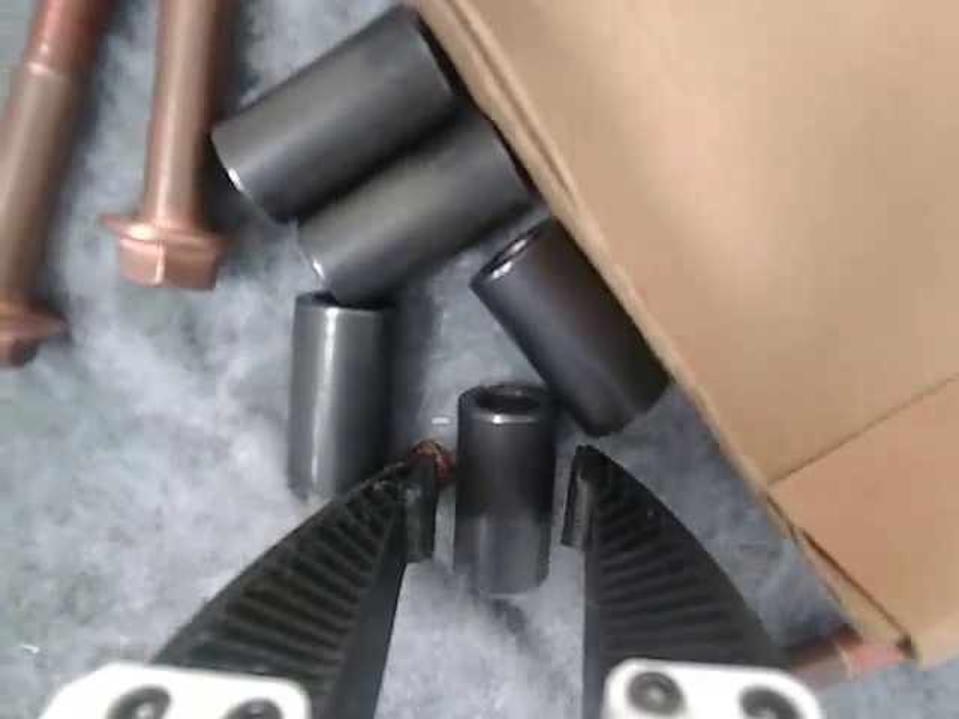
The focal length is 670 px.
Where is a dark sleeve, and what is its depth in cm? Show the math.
Pixel: (505, 486)
Edge pixels: (503, 595), (507, 382)
Apparent size = sqrt((507 - 503)^2 + (595 - 382)^2) = 213 px
Actual size: about 3.7 cm
Depth = focal length * actual size / apparent size = 670 * 3.7 / 213 = 11.6 cm
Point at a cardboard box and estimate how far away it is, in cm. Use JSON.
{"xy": [719, 225], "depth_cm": 12.2}
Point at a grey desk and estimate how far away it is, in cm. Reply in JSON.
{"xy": [90, 496], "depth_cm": 12.8}
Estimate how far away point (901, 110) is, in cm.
12.1
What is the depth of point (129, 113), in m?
0.11
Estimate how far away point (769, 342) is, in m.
0.13
